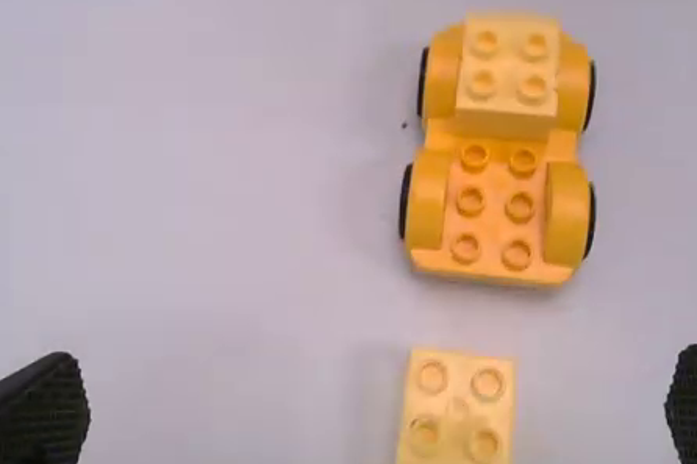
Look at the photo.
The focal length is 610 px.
The gripper's remaining advance to be level with the loose block at (455, 455) is 1.8 inches.
In the left-right direction, the loose block at (455, 455) is displaced from the claw by 0.9 inches right.
The up/down offset of the loose block at (455, 455) from the tool axis, in the gripper's own frame, is 3.0 inches down.
